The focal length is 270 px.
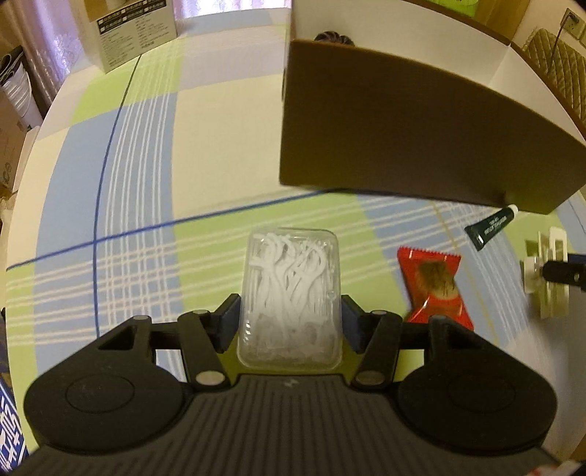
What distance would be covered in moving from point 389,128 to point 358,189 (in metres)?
0.073

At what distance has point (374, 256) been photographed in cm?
19.4

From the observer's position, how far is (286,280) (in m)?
0.140

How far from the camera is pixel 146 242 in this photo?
0.605 feet

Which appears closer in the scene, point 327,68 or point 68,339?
point 327,68

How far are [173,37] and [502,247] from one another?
1.732 feet

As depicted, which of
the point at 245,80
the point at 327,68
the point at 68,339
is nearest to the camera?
the point at 327,68

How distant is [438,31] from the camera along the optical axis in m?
0.254

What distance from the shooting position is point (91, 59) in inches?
11.42

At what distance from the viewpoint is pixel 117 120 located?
0.780 ft

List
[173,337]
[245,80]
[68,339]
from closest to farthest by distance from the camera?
[173,337], [68,339], [245,80]

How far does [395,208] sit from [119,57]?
423mm

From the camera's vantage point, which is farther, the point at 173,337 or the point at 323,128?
the point at 323,128

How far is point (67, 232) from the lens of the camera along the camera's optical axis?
180 millimetres

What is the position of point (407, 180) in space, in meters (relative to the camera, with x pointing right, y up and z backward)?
(0.095, 0.048, -0.201)

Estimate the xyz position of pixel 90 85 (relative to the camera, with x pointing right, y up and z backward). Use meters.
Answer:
(-0.287, 0.225, -0.271)

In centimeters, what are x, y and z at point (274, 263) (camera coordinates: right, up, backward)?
(-0.8, -1.2, -14.3)

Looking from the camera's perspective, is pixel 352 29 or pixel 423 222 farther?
pixel 352 29

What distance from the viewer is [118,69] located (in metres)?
0.287

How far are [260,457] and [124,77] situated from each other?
41.7 centimetres

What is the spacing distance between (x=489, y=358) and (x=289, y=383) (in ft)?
0.192

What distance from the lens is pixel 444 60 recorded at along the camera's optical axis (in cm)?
29.8

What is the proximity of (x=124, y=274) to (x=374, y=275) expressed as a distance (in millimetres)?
181
